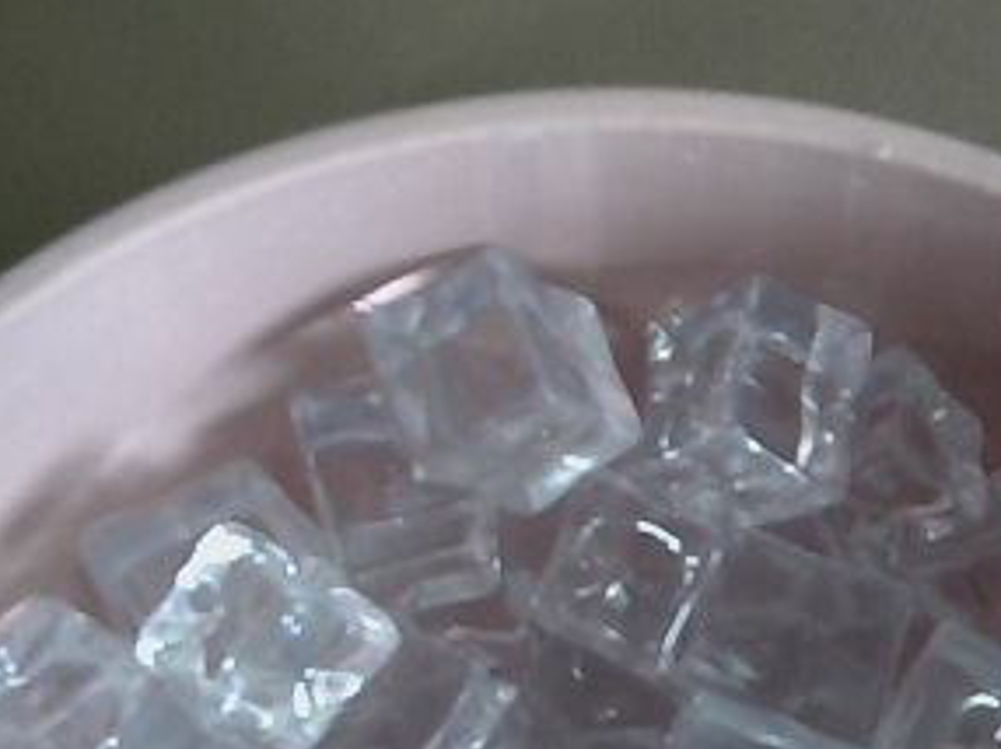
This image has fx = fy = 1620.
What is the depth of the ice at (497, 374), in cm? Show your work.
Real span ≈ 2.9 cm
Edges: (453, 265), (550, 502)
Apparent span = √((550 − 453)² + (502 − 265)²) = 256 px
Depth = focal length × real span / apparent span = 1620 × 2.9 / 256 = 18.4 cm
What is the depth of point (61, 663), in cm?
18.7
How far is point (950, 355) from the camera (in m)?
0.20
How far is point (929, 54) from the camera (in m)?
0.24
